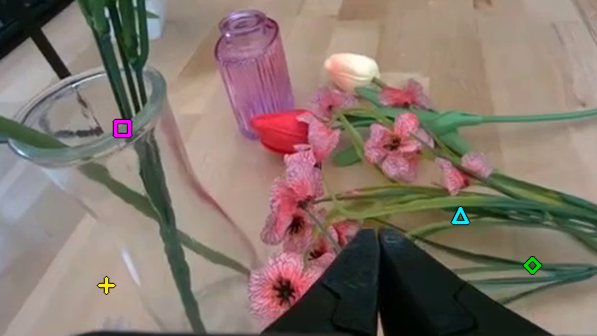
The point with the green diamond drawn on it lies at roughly 210 mm from the camera.
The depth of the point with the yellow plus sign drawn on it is 259 mm.
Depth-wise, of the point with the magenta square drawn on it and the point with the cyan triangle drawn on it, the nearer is the point with the magenta square drawn on it.
